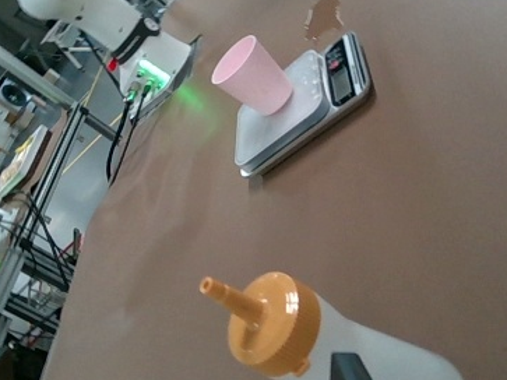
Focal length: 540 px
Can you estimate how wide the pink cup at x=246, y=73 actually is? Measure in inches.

Somewhere near 2.5 inches.

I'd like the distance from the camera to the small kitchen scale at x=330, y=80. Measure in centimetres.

The small kitchen scale at x=330, y=80 sits about 67.0 centimetres away.

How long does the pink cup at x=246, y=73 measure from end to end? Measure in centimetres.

It comes to about 9.9 centimetres.

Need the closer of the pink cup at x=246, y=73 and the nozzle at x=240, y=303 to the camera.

Should be the nozzle.

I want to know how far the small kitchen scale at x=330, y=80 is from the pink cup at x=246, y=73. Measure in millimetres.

Best guess: 107 millimetres.

